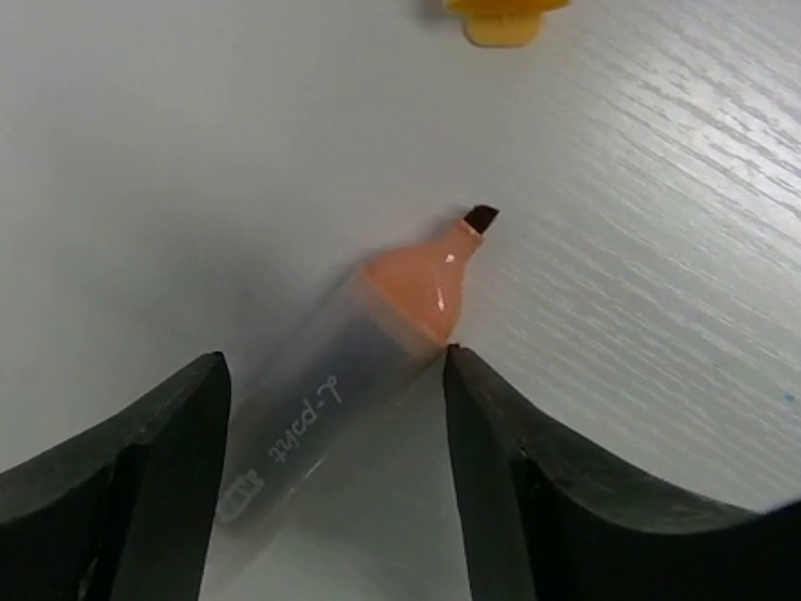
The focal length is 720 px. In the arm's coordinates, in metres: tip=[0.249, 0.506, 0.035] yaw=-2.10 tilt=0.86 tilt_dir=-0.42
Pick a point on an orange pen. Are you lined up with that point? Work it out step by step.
Orange pen: at (392, 315)
Where the gripper would land if it went straight down: (337, 367)
Error right in the image ≈ 0.012 m
Error up in the image ≈ 0.012 m
Image right, in the arm's axes = (cos(yaw), sin(yaw)) = (cos(-2.10), sin(-2.10)) = (-0.505, -0.863)
Image up, in the arm's axes = (-sin(yaw), cos(yaw)) = (0.863, -0.505)
Move = error right * image right + error up * image up = 0.012 * (-0.505, -0.863) + 0.012 * (0.863, -0.505) = (0.004, -0.016) m
New position = tip + move = (0.249, 0.506) + (0.004, -0.016) = (0.253, 0.490) m
Distance to move = sqrt(0.004^2 + (-0.016)^2) = 0.016 m
Lined up (within 0.02 m)? 0.016 < 0.02, so yes
